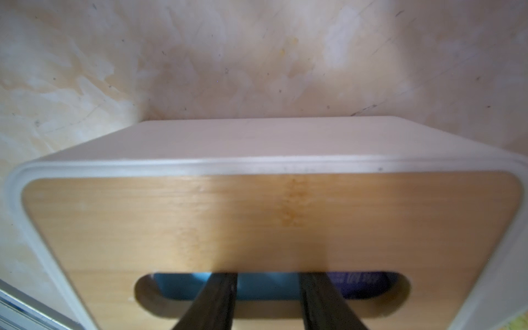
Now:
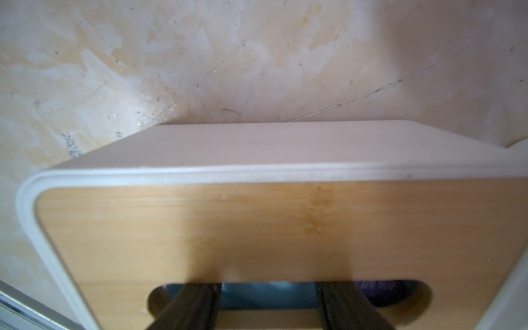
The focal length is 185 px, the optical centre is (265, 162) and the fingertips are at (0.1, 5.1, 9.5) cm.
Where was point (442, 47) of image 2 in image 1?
[412, 76]
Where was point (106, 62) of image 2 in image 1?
[100, 87]
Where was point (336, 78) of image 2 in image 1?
[313, 103]
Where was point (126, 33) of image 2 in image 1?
[118, 61]
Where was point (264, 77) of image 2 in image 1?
[247, 102]
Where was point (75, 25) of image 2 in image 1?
[71, 55]
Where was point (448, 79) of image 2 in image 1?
[420, 104]
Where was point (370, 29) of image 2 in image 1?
[344, 60]
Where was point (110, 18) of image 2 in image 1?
[104, 48]
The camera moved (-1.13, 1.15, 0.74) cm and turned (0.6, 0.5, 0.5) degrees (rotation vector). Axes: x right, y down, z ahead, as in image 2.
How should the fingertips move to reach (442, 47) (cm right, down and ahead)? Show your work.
Match in image 1: (412, 76)
Lens distortion: small
Corrected for the turn = (412, 76) rotated by (-0.6, -0.5, -0.5) degrees = (408, 78)
Shift in x = 408 - 442 = -34 px
Pixels from centre = 408 - 265 = 143 px
Depth = (focal length · move right - pixels from centre · move ahead) / shift = (185 · (-1.13) - 143 · 0.74) / (-34) = (-209.05 - 105.82) / (-34) = -314.87 / (-34) = 9.3 cm
Right of the camera ≈ 8.9 cm
Down from the camera ≈ -5.4 cm
From the fingertips = (right, down, depth) - fingertips = (8.9, -5.4, 9.3) - (0.1, 5.1, 9.5) = (8.8, -10.5, -0.2) cm
Between the fingers? no
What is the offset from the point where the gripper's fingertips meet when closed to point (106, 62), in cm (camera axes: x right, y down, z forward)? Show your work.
Match in image 1: (100, 87)
Lens distortion: small
Corrected for the turn = (100, 87) rotated by (-0.6, -0.5, -0.5) degrees = (97, 90)
Shift in y = 90 - 62 = 28 px
Pixels from centre = 90 - 162 = -72 px
Depth = (focal length · move down - pixels from centre · move ahead) / shift = (185 · 1.15 - (-72) · 0.74) / 28 = (212.75 - (-53.28)) / 28 = 266.03 / 28 = 9.5 cm
Right of the camera ≈ -8.2 cm
Down from the camera ≈ -4.8 cm
From the fingertips = (right, down, depth) - fingertips = (-8.2, -4.8, 9.5) - (0.1, 5.1, 9.5) = (-8.3, -9.9, 0.0) cm
Between the fingers? no
